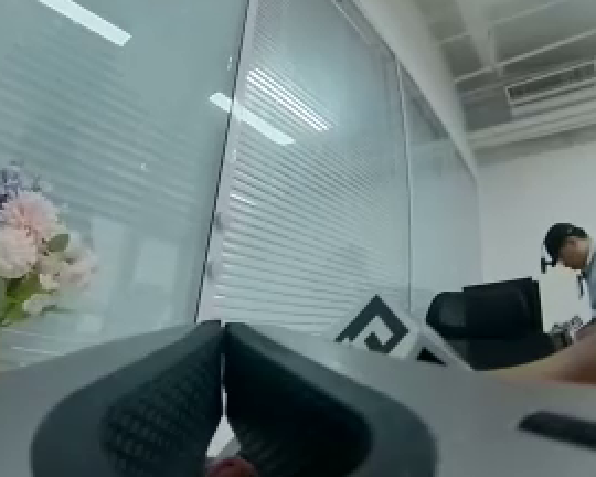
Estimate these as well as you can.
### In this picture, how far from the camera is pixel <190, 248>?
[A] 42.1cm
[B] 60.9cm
[B] 60.9cm

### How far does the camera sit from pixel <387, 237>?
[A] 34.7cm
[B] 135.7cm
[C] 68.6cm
[B] 135.7cm

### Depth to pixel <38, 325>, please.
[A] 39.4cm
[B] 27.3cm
[A] 39.4cm

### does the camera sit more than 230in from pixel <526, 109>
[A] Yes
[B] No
[B] No

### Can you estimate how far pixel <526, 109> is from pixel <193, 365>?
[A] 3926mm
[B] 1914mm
[A] 3926mm

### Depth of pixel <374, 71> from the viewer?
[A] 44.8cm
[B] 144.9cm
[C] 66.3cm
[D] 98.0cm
[B] 144.9cm

